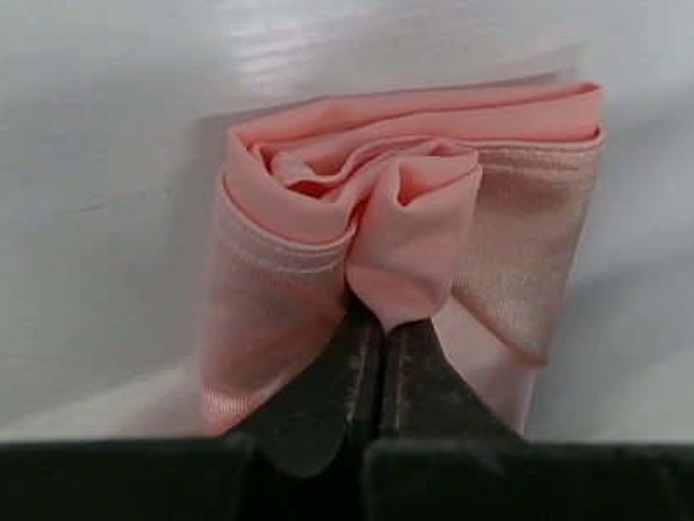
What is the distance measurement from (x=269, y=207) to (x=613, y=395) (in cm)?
15.4

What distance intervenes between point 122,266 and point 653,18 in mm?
121

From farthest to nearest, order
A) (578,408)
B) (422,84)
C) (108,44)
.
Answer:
(578,408)
(422,84)
(108,44)

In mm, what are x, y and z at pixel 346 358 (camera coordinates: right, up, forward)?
(0, -15, 108)

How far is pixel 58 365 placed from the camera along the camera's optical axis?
0.13 m

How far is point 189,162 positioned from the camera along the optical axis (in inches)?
4.75

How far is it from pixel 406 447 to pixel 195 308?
0.11 meters

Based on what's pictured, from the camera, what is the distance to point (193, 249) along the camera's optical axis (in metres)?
0.13

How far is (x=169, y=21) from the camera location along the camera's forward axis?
10.7 cm

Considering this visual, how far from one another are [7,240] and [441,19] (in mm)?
84

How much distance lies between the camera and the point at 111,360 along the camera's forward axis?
0.14 m

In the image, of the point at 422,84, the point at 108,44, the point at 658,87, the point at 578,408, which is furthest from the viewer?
the point at 578,408

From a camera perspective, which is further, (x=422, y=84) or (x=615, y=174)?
(x=615, y=174)

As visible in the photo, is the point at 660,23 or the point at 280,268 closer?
the point at 280,268

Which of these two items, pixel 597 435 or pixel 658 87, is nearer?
pixel 658 87

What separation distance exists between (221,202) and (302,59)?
2.8cm

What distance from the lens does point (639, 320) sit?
201 millimetres

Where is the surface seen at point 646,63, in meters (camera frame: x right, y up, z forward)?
(0.068, 0.045, 0.146)

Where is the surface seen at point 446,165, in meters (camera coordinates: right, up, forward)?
(0.018, 0.017, 0.122)

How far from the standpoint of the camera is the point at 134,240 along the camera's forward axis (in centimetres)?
12.5

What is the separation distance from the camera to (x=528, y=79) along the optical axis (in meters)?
0.14

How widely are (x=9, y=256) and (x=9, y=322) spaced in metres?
0.01

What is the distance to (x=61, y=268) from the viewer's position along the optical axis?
0.403ft
